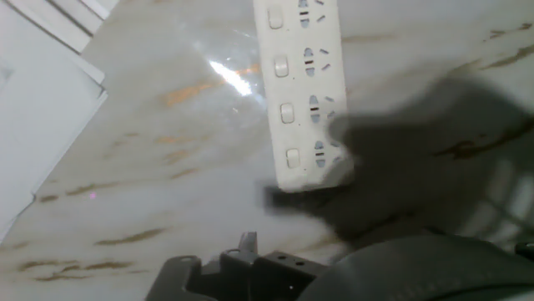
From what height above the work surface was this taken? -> 373 millimeters.
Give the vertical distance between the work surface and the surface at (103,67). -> 0 millimeters.
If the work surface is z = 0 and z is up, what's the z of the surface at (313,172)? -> 29 millimeters.
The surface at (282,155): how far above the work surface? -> 27 millimeters.
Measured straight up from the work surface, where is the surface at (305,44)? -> 29 millimeters.
